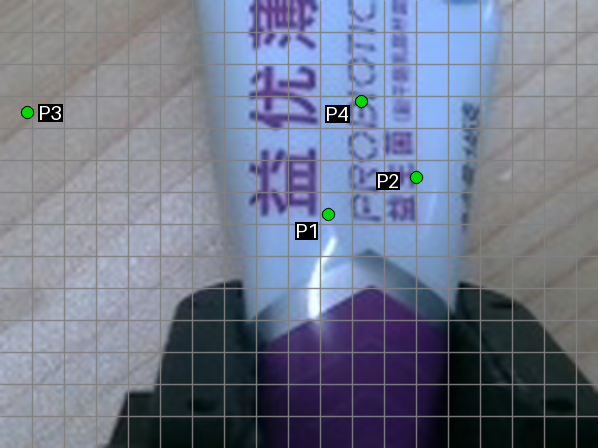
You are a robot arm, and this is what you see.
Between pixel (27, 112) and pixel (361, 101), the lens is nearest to pixel (361, 101).
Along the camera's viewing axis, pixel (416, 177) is 3.5 in out.
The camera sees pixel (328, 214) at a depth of 3.5 in.
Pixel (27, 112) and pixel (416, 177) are 2.4 in apart.
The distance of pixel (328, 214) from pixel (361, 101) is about 0.5 in.
